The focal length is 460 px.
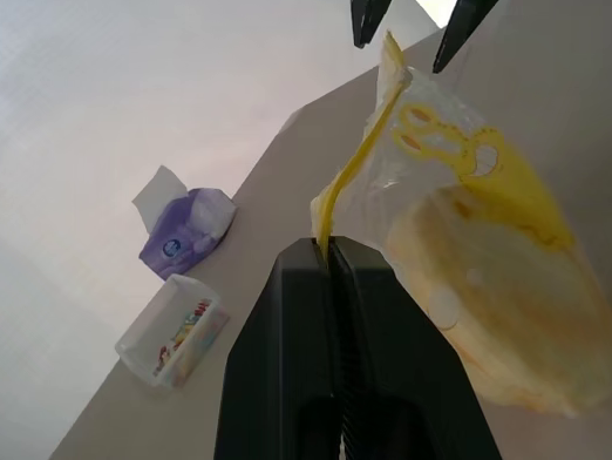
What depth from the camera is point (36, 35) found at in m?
0.756

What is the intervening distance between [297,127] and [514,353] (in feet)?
2.206

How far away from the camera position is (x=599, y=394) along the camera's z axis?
167 mm

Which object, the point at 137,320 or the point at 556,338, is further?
the point at 137,320

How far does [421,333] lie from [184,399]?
39.3 centimetres

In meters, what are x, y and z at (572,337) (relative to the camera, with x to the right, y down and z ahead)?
(0.091, 0.037, 0.163)

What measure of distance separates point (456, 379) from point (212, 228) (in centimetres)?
60.4

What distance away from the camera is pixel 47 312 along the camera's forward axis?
773 millimetres

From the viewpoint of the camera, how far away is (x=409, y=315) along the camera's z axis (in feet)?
0.237

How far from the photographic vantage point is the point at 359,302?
72mm

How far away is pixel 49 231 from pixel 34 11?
0.385 m

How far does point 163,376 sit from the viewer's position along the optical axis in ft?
1.418

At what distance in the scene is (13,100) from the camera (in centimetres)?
74.1

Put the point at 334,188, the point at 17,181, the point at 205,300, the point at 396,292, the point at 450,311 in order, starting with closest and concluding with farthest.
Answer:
the point at 396,292 < the point at 334,188 < the point at 450,311 < the point at 205,300 < the point at 17,181

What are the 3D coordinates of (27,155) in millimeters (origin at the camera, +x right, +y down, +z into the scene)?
(-478, -127, 756)

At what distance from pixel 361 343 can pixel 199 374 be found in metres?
0.393

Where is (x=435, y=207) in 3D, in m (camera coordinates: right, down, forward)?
(0.044, -0.008, 0.161)

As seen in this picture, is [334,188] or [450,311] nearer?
[334,188]

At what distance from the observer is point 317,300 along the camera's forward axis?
0.072 meters

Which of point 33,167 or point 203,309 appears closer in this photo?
point 203,309

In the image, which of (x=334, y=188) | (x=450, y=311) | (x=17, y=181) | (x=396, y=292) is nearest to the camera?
(x=396, y=292)

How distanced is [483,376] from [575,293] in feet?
0.160

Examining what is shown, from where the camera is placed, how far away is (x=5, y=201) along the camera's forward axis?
29.10 inches
